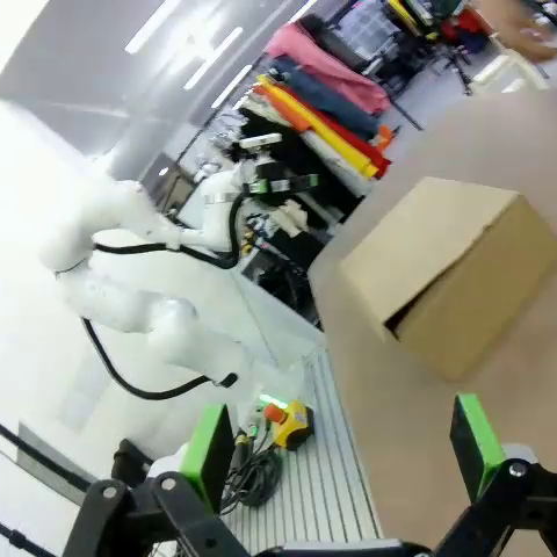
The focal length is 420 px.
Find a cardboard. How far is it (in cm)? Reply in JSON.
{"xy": [454, 261], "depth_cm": 37.7}
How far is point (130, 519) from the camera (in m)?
0.09
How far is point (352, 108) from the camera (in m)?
1.88
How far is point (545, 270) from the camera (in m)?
0.39
